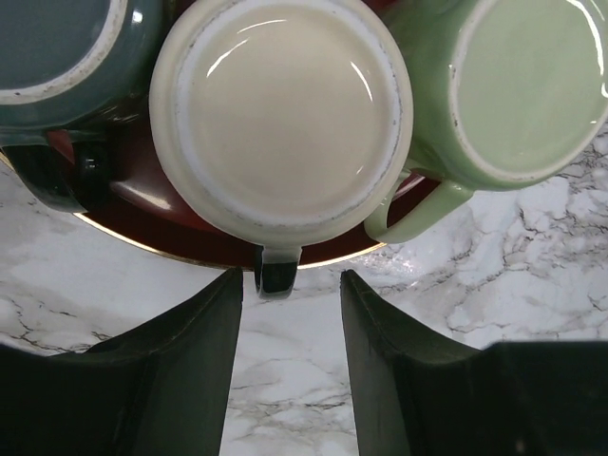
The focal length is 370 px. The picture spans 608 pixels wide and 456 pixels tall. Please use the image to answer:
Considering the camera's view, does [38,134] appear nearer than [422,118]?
Yes

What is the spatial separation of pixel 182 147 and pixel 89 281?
0.142 metres

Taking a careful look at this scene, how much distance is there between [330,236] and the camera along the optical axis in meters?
0.124

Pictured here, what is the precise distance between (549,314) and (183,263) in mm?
282

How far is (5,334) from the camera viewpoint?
0.678 ft

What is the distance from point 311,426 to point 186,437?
22.1 cm

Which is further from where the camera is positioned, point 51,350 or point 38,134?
point 51,350

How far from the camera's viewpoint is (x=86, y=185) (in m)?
0.170

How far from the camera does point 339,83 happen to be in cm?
11.3

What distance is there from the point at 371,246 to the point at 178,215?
108 millimetres

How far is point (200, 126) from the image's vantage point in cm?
10.7

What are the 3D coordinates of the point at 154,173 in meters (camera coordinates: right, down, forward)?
(-0.080, -0.031, 0.194)

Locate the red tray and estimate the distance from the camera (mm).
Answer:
(142, 196), 196 mm

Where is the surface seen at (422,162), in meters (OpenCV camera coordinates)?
(0.047, -0.029, 0.152)

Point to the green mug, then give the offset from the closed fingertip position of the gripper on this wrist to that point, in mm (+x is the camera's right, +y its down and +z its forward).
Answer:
[513, 85], offset (77, -69, -23)

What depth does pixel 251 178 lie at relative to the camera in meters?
0.113

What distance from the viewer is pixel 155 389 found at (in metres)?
0.067

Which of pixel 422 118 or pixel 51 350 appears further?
pixel 51 350

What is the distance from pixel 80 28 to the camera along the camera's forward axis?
94mm
